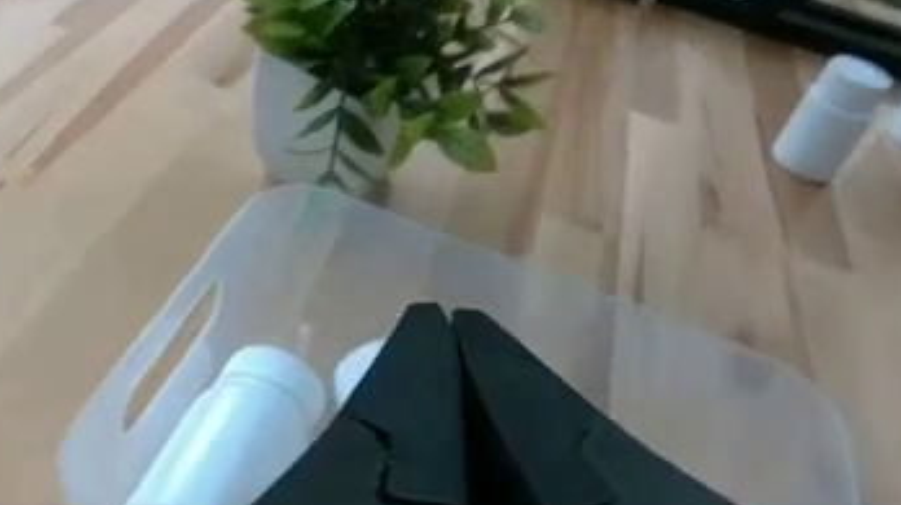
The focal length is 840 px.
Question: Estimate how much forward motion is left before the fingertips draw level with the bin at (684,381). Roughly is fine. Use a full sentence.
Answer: The bin at (684,381) lies ahead of the gripper tips, along the gripper axis, by 21cm.

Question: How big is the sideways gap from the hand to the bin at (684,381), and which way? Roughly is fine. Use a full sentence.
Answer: The lateral shift required before the jaws line up with the bin at (684,381) is 12cm right.

